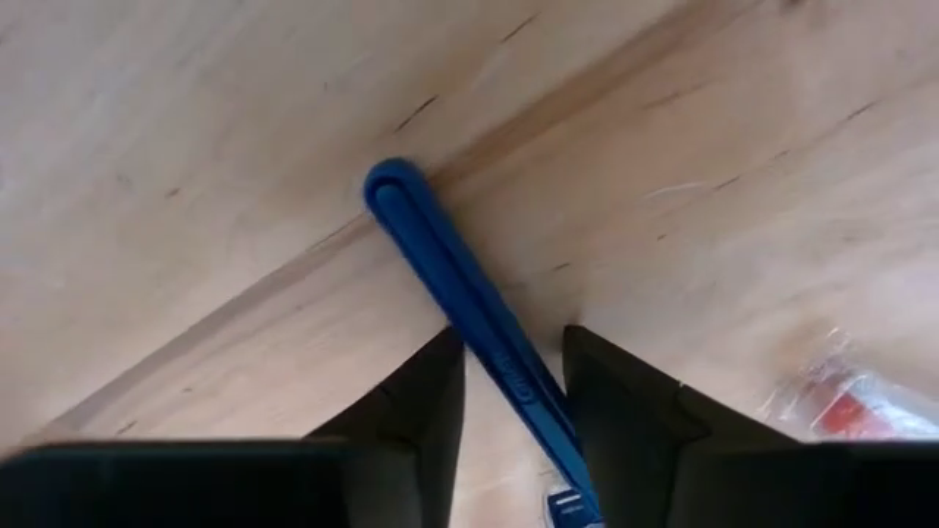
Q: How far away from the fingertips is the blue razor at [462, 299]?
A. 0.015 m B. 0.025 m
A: B
